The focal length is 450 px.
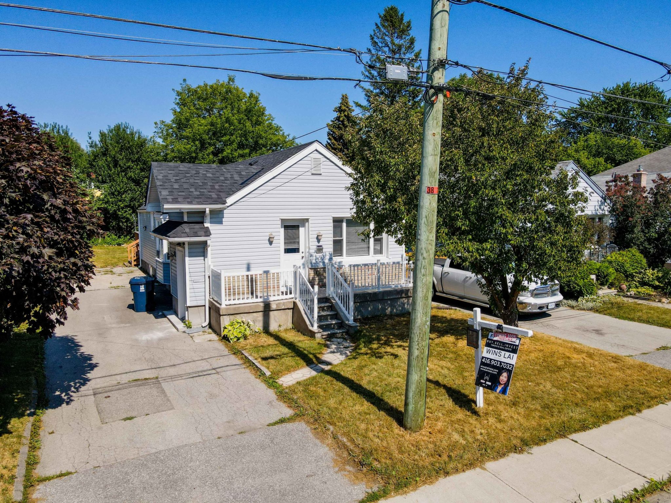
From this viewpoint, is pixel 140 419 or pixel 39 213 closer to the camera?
pixel 39 213

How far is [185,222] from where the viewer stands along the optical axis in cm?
1213

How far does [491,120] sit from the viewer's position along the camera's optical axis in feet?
26.5

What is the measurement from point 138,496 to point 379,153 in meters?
6.98

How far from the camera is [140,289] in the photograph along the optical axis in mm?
13883

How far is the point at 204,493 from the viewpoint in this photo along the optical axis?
5.19 m

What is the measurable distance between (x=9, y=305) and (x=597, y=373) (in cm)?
1029

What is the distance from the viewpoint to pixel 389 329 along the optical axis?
11672mm

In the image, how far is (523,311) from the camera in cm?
1282

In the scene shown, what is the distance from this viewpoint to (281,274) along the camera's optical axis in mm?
11852

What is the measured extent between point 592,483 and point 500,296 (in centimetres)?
501

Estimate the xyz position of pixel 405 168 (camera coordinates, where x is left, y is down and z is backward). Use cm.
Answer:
(-135, -160, -855)

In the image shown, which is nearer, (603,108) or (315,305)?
(315,305)

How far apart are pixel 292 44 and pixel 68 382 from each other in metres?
7.40

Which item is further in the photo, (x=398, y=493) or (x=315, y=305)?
(x=315, y=305)

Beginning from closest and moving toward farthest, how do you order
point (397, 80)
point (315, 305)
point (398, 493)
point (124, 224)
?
point (398, 493) < point (397, 80) < point (315, 305) < point (124, 224)

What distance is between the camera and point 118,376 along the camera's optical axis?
877 centimetres

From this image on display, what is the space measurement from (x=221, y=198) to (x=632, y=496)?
10848 millimetres

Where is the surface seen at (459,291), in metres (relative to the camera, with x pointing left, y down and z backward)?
(-4.02, 1.31, -14.41)

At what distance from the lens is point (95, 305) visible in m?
15.1

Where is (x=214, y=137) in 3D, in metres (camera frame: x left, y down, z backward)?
(10.54, -9.94, -38.88)

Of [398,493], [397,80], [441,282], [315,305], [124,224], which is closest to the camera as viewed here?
[398,493]

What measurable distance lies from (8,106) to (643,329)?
14930mm
